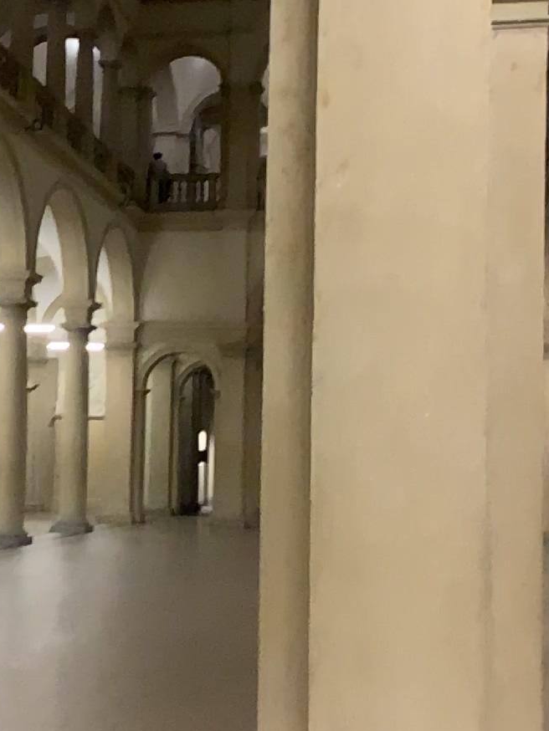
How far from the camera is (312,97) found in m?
4.32

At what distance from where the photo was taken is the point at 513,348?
429 cm

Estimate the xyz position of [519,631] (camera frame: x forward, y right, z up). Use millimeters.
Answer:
(4186, 746, -812)

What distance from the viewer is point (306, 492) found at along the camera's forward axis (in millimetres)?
4207

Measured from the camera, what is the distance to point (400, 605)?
4.13 meters

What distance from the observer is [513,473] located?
4.26 meters

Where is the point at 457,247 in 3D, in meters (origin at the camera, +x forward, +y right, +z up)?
(4.20, 0.56, 0.36)

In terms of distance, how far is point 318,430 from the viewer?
4218 millimetres

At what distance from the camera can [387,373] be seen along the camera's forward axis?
13.8 ft

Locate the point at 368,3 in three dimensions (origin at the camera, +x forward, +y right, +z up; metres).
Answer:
(4.30, 0.30, 1.16)

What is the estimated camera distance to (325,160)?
428 cm

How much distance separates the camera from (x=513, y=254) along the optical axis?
4.29 m
